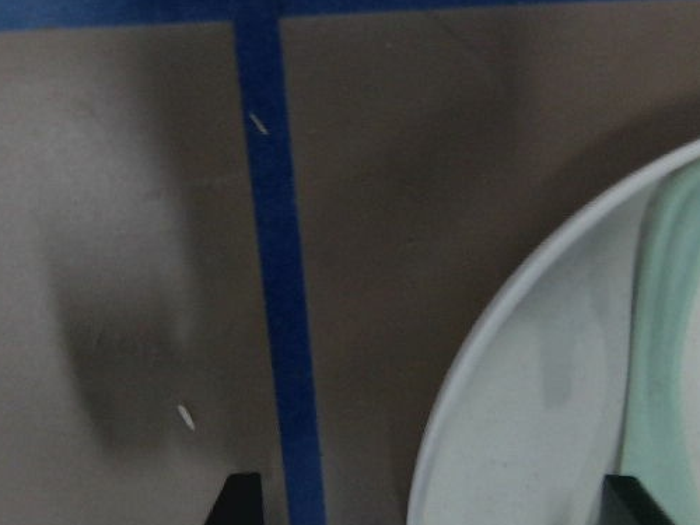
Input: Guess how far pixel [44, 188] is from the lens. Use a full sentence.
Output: Looking through the camera, pixel [44, 188] is about 0.148m away.
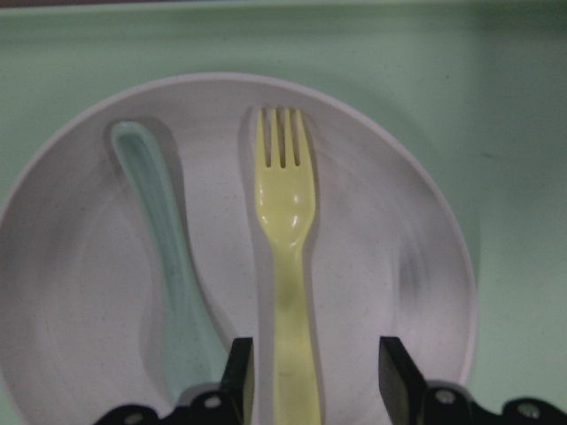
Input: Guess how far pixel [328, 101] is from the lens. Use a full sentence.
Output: Looking through the camera, pixel [328, 101] is about 0.151m away.
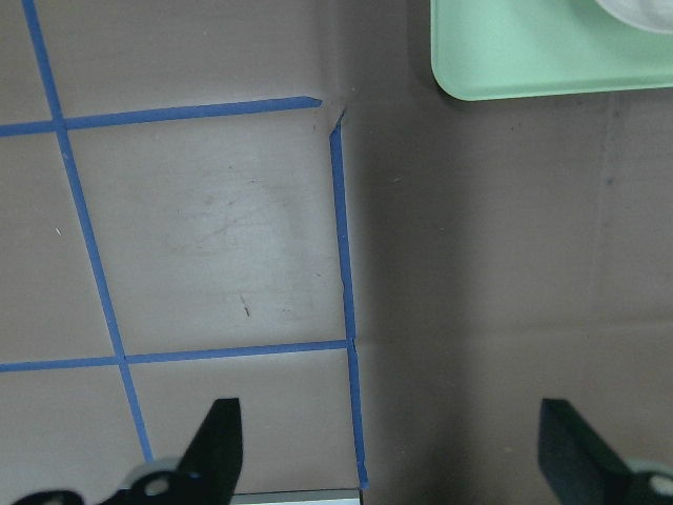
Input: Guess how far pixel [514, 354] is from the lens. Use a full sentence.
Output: Looking through the camera, pixel [514, 354] is about 0.504m away.
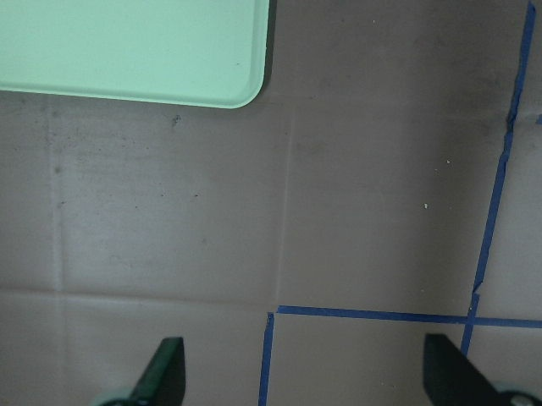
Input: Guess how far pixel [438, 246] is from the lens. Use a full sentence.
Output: Looking through the camera, pixel [438, 246] is about 0.446m away.
